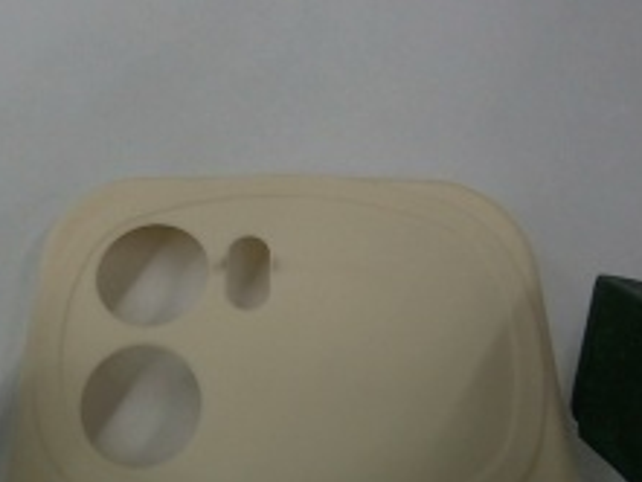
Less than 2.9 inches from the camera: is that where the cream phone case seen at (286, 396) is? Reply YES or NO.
NO.

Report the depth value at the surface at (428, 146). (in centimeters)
13.3 centimeters.

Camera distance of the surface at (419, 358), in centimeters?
10.2 centimeters.

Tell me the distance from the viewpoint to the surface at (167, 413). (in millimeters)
105 millimeters.

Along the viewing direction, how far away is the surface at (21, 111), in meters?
0.127 meters.

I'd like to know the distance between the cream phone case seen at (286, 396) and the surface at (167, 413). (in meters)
0.023 meters.

